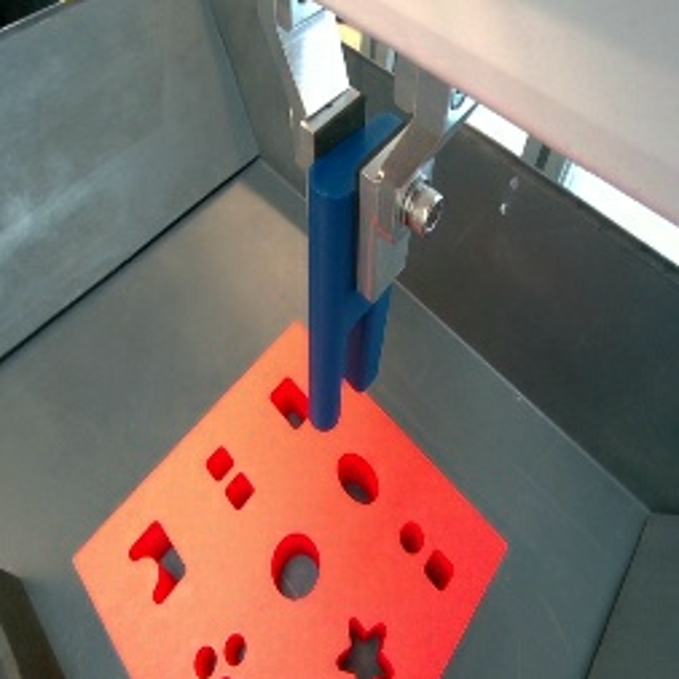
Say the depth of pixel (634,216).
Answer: 51.7 centimeters.
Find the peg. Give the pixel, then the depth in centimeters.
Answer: (334,291), 13.6 centimeters
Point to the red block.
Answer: (441,521)
